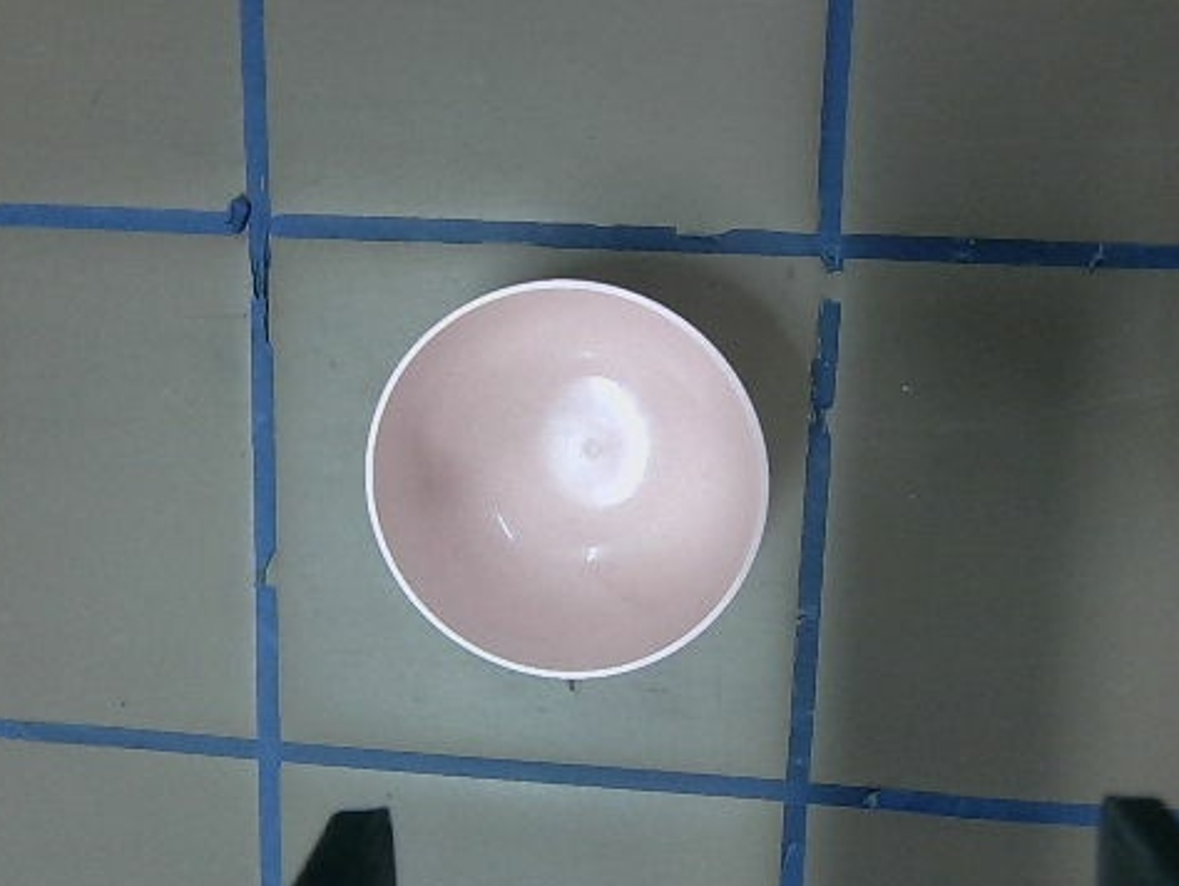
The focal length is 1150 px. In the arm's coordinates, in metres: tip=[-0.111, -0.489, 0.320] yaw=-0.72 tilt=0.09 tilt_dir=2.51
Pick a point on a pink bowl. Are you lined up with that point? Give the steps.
Pink bowl: at (568, 461)
Where the gripper would land: (751, 491)
Offset right in the image ~ -0.076 m
Offset up in the image ~ 0.004 m
Image right, in the arm's axes = (cos(yaw), sin(yaw)) = (cos(-0.72), sin(-0.72)) = (0.752, -0.659)
Image up, in the arm's axes = (-sin(yaw), cos(yaw)) = (0.659, 0.752)
Move = offset right * image right + offset up * image up = -0.076 * (0.752, -0.659) + 0.004 * (0.659, 0.752) = (-0.055, 0.053) m
Target = tip + move = (-0.111, -0.489) + (-0.055, 0.053) = (-0.166, -0.436) m
Distance to move = sqrt((-0.055)**2 + 0.053**2) = 0.076 m
Lined up (within 0.02 m)? 0.076 >= 0.02, so no
